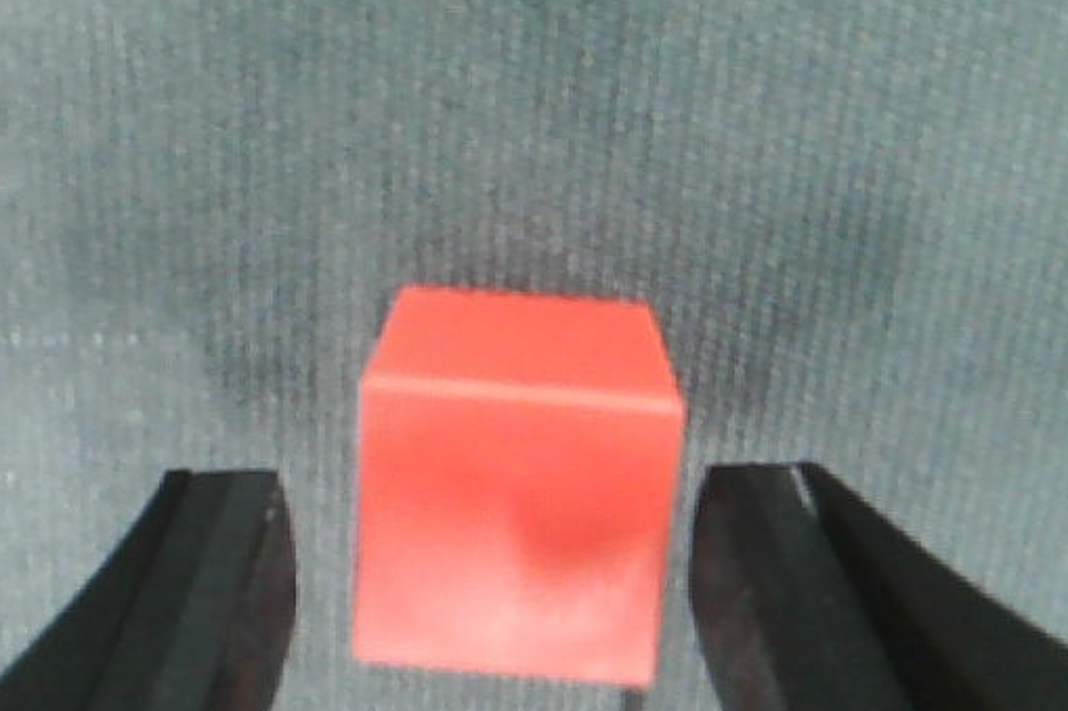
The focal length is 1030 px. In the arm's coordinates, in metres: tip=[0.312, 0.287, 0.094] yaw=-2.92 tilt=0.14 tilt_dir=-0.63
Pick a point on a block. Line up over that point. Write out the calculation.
Block: at (519, 510)
Where the gripper would land: (480, 507)
Offset right in the image ~ 0.005 m
Offset up in the image ~ 0.007 m
Image right, in the arm's axes = (cos(yaw), sin(yaw)) = (cos(-2.92), sin(-2.92)) = (-0.976, -0.220)
Image up, in the arm's axes = (-sin(yaw), cos(yaw)) = (0.220, -0.976)
Move = offset right * image right + offset up * image up = 0.005 * (-0.976, -0.220) + 0.007 * (0.220, -0.976) = (-0.003, -0.008) m
Target = tip + move = (0.312, 0.287) + (-0.003, -0.008) = (0.309, 0.279) m
Distance to move = sqrt((-0.003)**2 + (-0.008)**2) = 0.009 m
Lined up before the move (within 0.02 m)? 0.009 < 0.02, so yes
